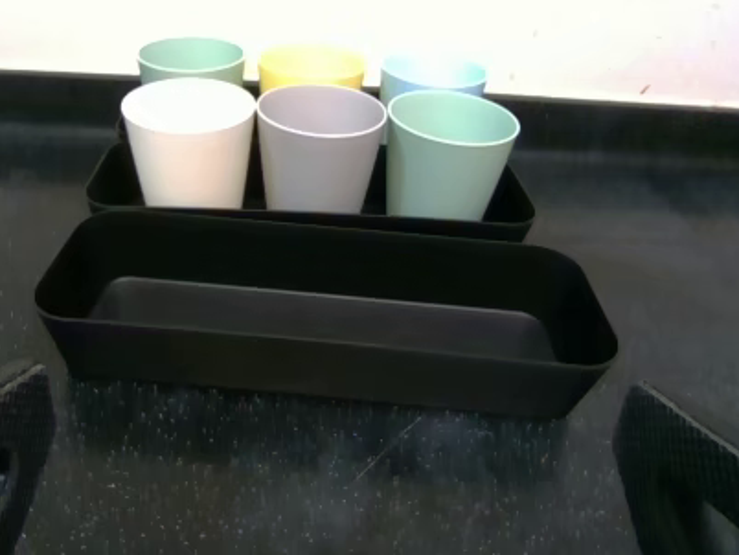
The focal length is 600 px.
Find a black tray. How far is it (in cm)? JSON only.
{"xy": [440, 364], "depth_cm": 24.9}
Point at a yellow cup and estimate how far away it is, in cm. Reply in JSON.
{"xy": [293, 65], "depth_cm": 43.9}
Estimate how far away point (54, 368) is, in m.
0.28
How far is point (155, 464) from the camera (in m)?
0.24
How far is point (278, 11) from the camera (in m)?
0.45
